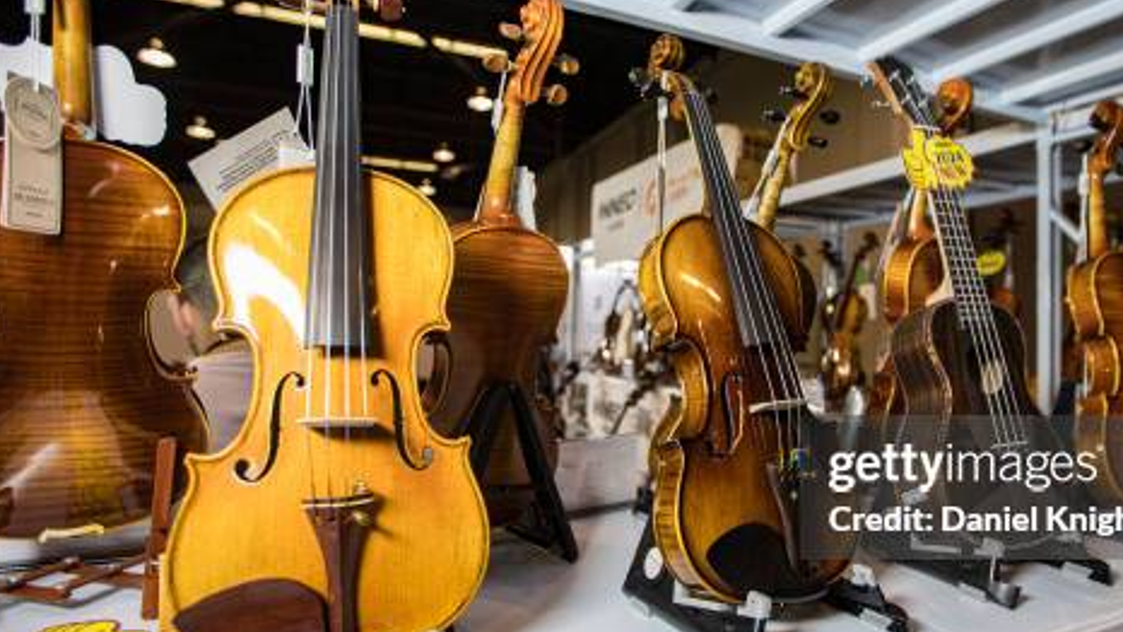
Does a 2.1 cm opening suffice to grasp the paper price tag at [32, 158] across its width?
No.
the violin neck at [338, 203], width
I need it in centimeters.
4.2 cm.
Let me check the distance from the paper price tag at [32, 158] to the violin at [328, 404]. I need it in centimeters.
34.3 cm.
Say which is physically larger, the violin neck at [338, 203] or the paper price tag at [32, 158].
The violin neck.
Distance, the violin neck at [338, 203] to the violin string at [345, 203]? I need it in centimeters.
0.5 cm.
